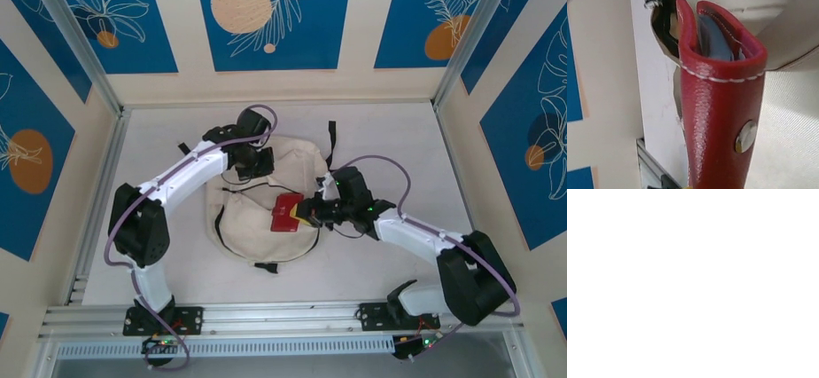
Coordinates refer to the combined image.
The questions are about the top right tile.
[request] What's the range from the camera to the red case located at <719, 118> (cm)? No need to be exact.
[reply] I'd say 5 cm.
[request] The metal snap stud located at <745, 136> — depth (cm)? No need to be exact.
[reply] It's roughly 6 cm from the lens.
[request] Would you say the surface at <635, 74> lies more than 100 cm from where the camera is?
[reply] No.
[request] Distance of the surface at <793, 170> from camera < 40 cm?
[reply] Yes.
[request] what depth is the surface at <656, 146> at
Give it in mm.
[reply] Its depth is about 607 mm.
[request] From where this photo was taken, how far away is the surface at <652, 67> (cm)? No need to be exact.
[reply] I'd say 56 cm.
